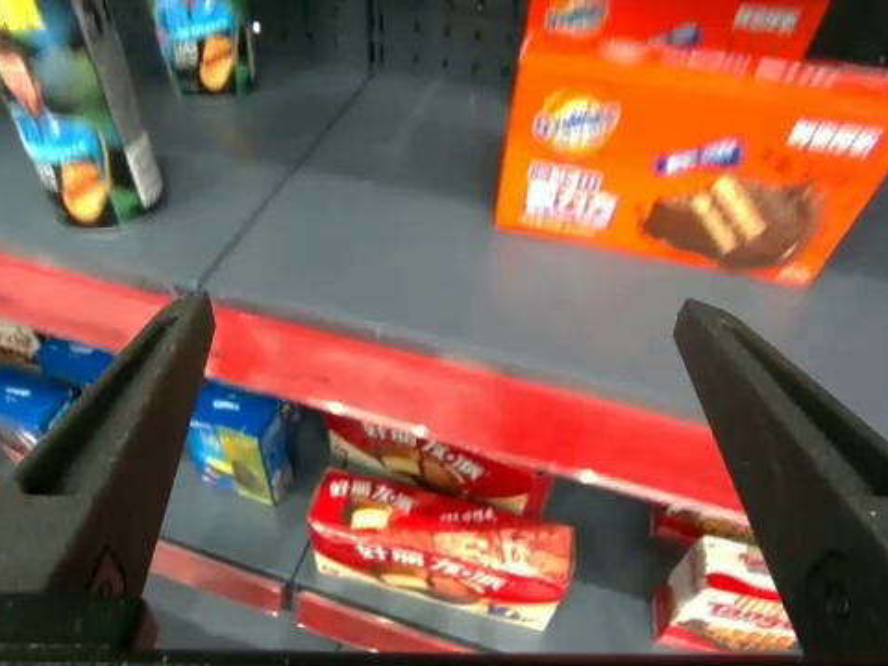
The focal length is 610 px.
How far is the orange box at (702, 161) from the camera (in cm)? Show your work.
Actual size ≈ 17.5 cm
Edges: (508, 139), (879, 181)
Apparent size = √((879 - 508)² + (181 - 139)²) = 373 px
Depth = focal length · actual size / apparent size = 610 · 17.5 / 373 = 28.6 cm
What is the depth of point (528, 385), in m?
0.284
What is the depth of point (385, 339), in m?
0.299
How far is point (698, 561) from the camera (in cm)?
51.1
